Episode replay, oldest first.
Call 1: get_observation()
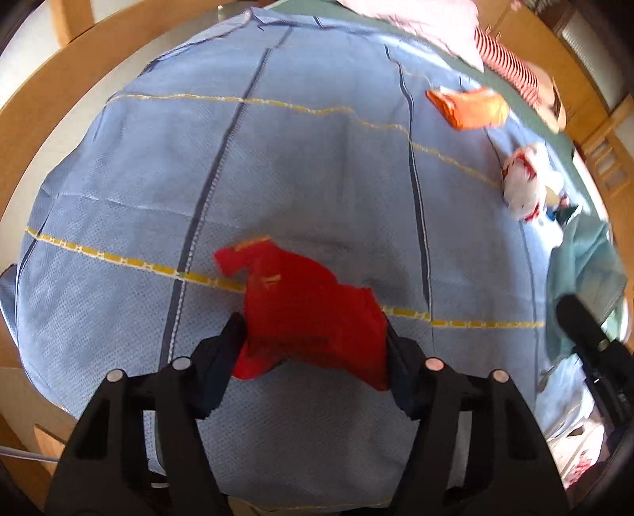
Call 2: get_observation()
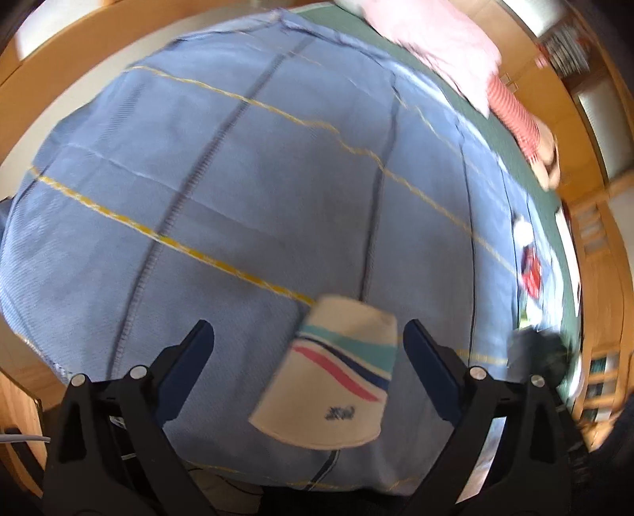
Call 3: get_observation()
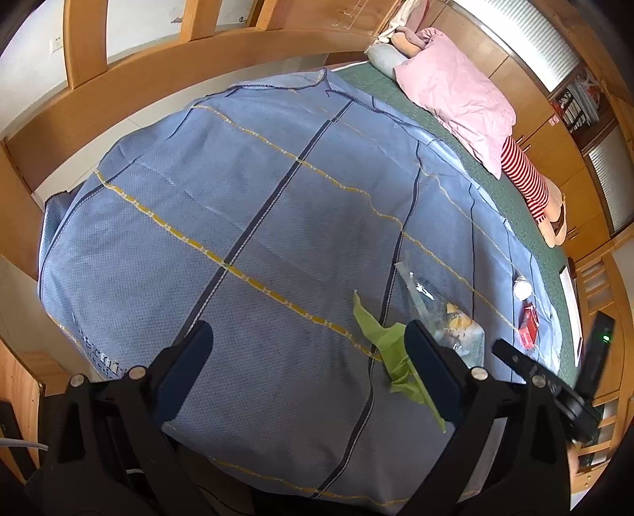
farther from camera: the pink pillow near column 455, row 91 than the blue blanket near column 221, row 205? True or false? true
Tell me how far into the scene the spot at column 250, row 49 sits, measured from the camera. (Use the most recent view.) 25.9 centimeters
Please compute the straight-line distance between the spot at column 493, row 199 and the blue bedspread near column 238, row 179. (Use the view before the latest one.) 42.4 centimeters
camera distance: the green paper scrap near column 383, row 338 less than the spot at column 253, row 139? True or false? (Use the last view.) true
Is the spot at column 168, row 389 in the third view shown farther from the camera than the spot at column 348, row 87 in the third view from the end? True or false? false
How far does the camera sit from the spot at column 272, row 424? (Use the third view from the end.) 10.6 centimeters
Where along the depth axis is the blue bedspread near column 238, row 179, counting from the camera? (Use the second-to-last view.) 17.3 centimeters
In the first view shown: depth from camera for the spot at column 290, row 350 9.4 centimeters
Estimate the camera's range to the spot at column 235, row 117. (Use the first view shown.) 16.7 centimeters
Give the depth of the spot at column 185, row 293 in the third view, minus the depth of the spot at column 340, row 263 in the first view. 2.8 centimeters
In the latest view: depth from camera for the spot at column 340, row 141 32.1 centimeters
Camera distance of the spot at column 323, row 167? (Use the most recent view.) 28.3 centimeters
